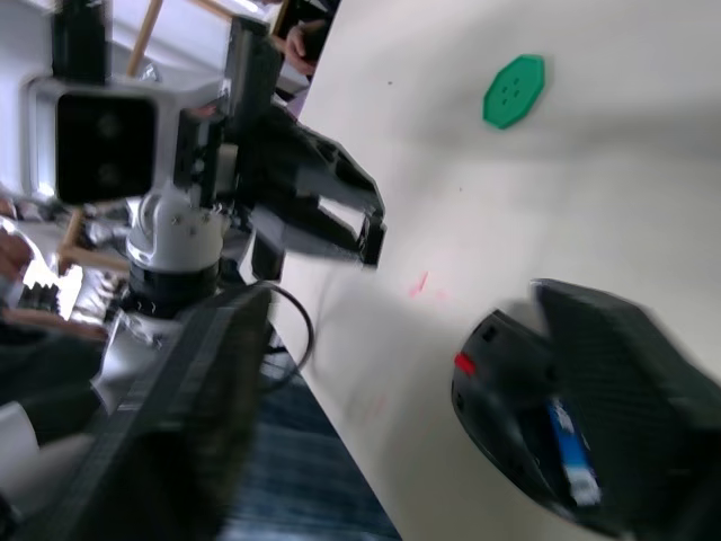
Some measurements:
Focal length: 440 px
**Question:** Depth of the green toothed disc at (x=513, y=91) from the viewer?
**Answer:** 27.2 centimetres, roughly.

**Question:** How big is the depth gap between the surface at (x=373, y=264) and the surface at (x=197, y=380)?
**Answer:** by 8.4 centimetres

**Question:** How far into the scene is the surface at (x=642, y=387), counting from the camera?
**Answer:** Looks like 6.5 centimetres.

